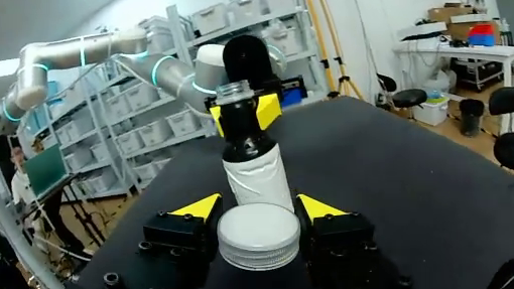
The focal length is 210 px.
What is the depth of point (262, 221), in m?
0.087
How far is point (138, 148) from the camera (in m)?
1.957
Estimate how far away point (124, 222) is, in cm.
37.1
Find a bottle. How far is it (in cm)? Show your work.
Location: (252, 162)
Opposite edges: (223, 157), (276, 144)
Apparent size = √((276 − 223)² + (157 − 144)²) = 55 px
Actual size ≈ 5.5 cm
Distance from the camera = focal length × actual size ÷ apparent size = 210 × 5.5 ÷ 55 = 21.0 cm
